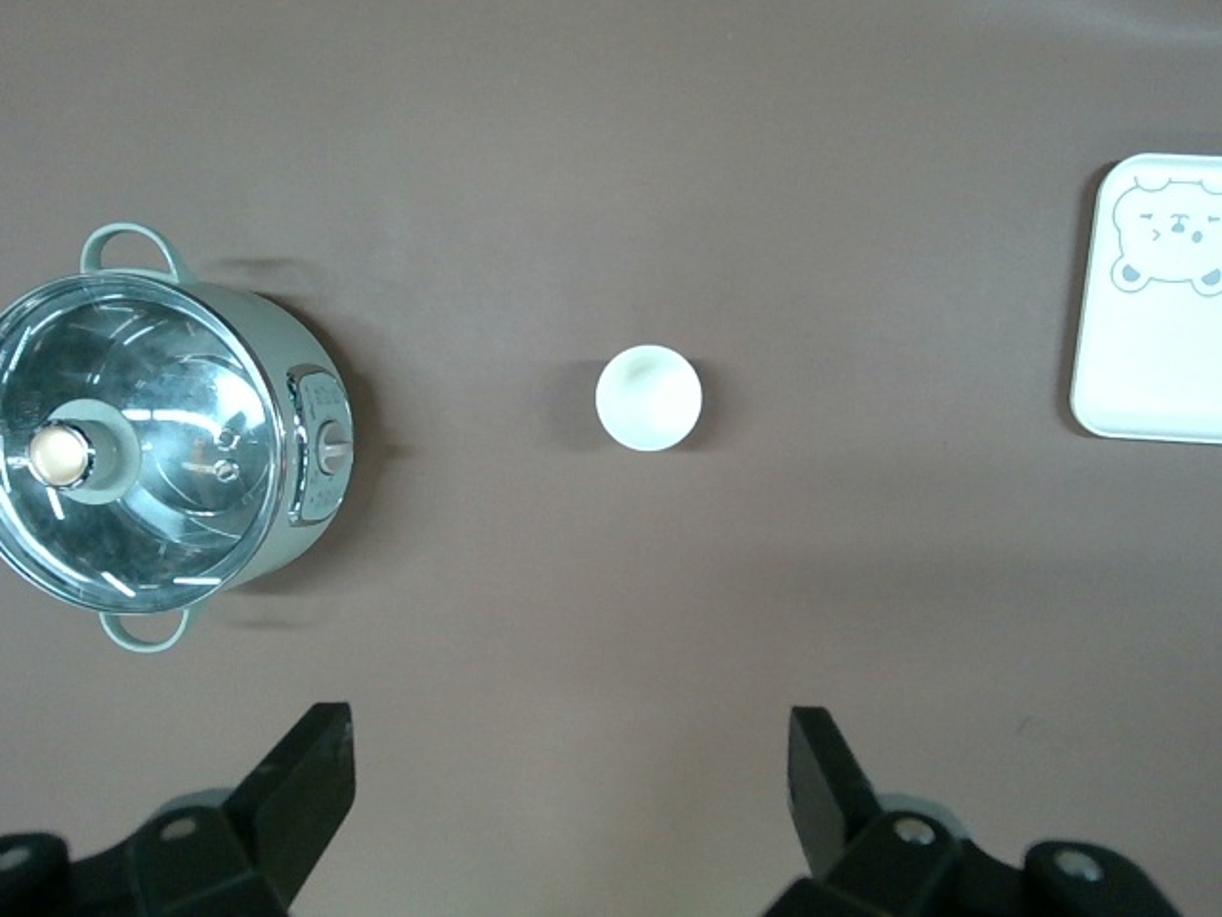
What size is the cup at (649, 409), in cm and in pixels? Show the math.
Physical size ≈ 7.7 cm
Edges: (649, 344), (649, 449)
Size in the image = 449 - 344 = 105 px
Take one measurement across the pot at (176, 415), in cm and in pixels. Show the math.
Physical size ≈ 26.3 cm
Edges: (44, 588), (254, 294)
Size in the image = sqrt((254 - 44)^2 + (588 - 294)^2) = 361 px
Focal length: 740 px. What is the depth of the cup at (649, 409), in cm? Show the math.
Depth = focal length * physical size / size in the image = 740 * 7.7 / 105 = 54.3 cm
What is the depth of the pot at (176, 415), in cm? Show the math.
Depth = focal length * physical size / size in the image = 740 * 26.3 / 361 = 53.9 cm
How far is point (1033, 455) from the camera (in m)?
0.610
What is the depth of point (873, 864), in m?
0.098
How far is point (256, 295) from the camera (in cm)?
59.1
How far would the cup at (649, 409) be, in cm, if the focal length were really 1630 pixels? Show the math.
Depth = focal length * physical size / size in the image = 1630 * 7.7 / 105 = 119.5 cm
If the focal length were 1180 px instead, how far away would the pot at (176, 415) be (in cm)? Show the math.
Depth = focal length * physical size / size in the image = 1180 * 26.3 / 361 = 86.0 cm
